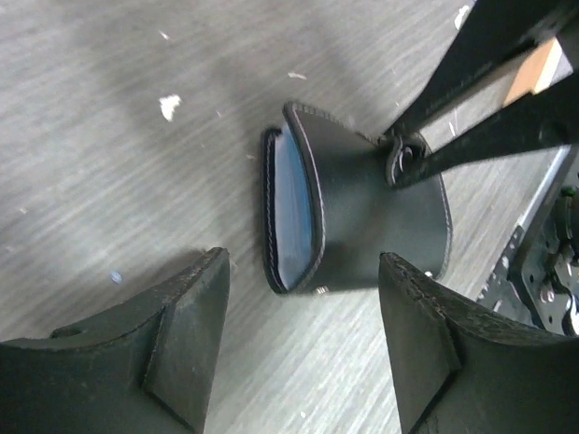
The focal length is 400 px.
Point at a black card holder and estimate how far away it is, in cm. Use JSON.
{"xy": [338, 218], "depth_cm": 14.6}
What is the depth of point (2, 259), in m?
0.114
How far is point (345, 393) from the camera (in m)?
0.186
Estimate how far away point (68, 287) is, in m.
0.124
